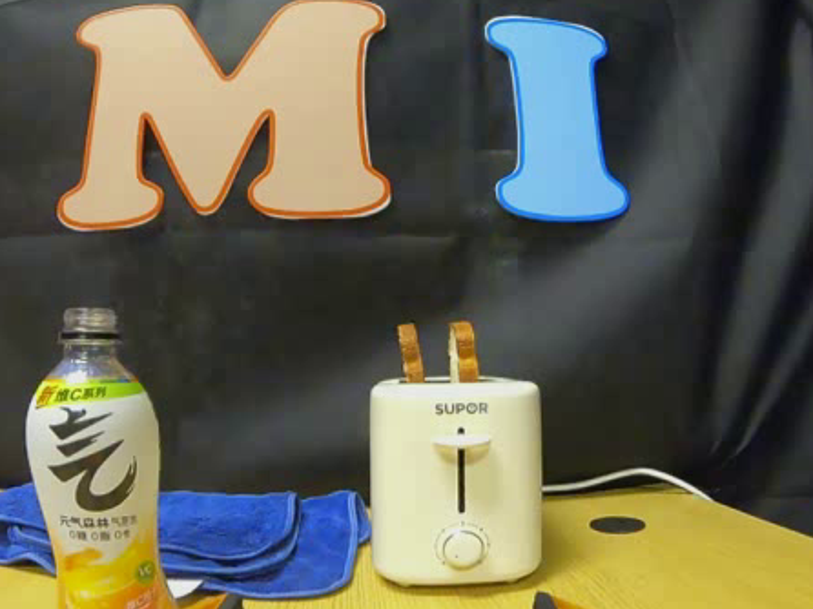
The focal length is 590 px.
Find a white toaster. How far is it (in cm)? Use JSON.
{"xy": [452, 433], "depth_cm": 40.5}
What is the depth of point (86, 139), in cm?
60.1
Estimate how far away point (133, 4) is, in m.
0.60
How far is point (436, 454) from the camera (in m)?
0.41
